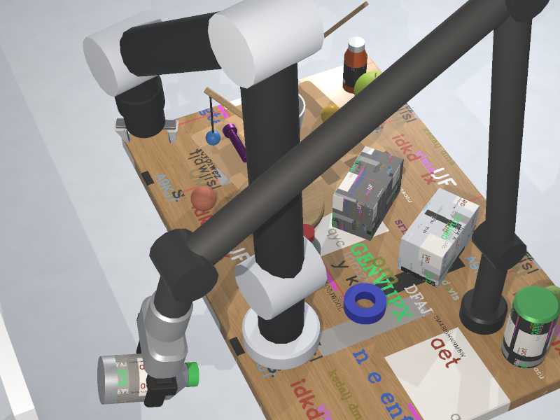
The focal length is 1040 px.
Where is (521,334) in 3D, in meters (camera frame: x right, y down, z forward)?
(0.344, 0.178, 1.488)

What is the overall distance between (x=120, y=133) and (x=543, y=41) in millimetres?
1910

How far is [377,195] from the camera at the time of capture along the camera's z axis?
1670 millimetres

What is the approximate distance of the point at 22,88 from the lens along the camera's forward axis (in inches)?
119.33

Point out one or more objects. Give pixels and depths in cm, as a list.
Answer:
- box (367, 192): 167.4 cm
- can (530, 326): 146.5 cm

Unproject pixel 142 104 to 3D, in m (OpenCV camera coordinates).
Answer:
(-0.197, -0.151, 1.495)

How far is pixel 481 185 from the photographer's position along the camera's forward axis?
276.4cm

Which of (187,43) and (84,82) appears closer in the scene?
(187,43)

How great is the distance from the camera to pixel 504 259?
1.450 metres

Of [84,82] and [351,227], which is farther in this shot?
[84,82]

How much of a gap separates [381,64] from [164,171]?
141.7 cm

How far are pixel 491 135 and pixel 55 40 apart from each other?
2156mm

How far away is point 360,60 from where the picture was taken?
189.3cm

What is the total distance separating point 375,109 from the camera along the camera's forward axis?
108.2 cm

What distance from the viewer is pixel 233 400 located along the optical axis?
2.334 metres

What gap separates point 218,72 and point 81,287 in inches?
33.41

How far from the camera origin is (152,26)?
1344 mm

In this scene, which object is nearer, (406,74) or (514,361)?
(406,74)
